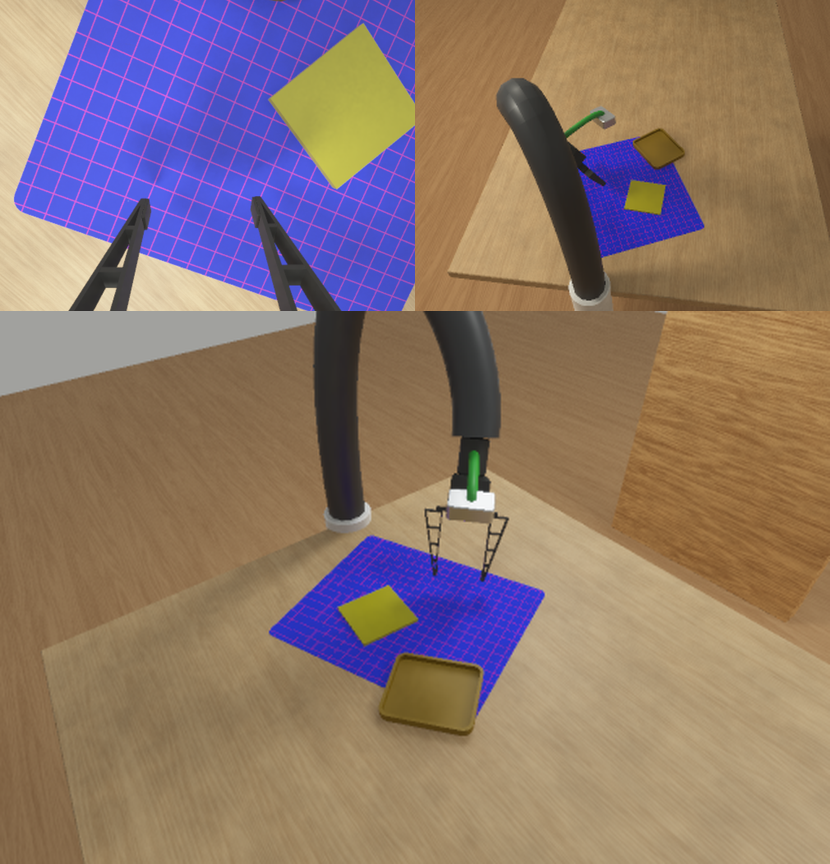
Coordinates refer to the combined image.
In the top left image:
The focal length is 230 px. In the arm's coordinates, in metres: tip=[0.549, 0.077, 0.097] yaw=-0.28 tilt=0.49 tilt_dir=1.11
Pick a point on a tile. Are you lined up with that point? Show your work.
Tile: at (347, 107)
Spot straight below the gripper: (197, 194)
Gap right in the picture ≈ 0.120 m
Gap up in the picture ≈ 0.067 m
Picture right, in the arm's axes = (cos(yaw), sin(yaw)) = (cos(-0.28), sin(-0.28)) = (0.961, -0.276)
Picture up, in the arm's axes = (-sin(yaw), cos(yaw)) = (0.276, 0.961)
Move = gap right * picture right + gap up * picture up = 0.120 * (0.961, -0.276) + 0.067 * (0.276, 0.961) = (0.134, 0.031) m
New position = tip + move = (0.549, 0.077) + (0.134, 0.031) = (0.683, 0.108) m
Length of the move = sqrt(0.134^2 + 0.031^2) = 0.138 m
Lined up (within 0.02 m)? 0.138 >= 0.02, so no
